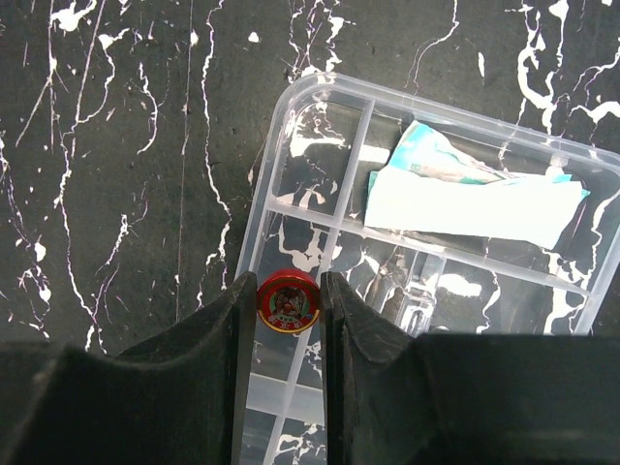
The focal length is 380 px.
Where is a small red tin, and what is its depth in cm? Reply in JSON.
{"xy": [287, 301], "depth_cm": 14.5}
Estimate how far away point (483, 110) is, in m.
0.173
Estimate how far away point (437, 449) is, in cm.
2.8
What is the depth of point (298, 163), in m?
0.178
